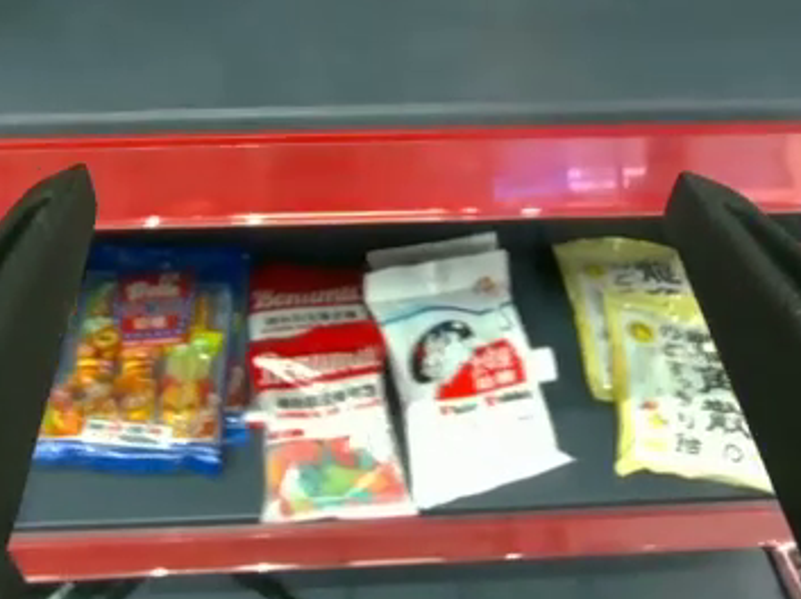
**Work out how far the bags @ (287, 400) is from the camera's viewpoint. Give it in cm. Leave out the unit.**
63.2

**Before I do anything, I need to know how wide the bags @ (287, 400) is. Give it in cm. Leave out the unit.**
11.5

